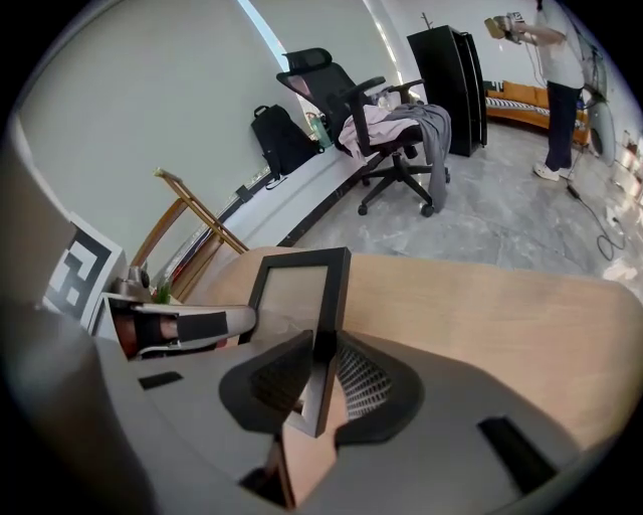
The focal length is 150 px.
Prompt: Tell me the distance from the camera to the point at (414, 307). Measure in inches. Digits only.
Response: 5.7

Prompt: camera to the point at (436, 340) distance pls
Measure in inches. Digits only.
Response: 4.6

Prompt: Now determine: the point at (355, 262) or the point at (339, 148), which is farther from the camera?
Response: point at (339, 148)

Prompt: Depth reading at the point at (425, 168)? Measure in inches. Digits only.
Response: 32.5

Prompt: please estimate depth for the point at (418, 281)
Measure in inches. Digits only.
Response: 6.2

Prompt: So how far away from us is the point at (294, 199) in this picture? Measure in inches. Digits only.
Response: 39.4

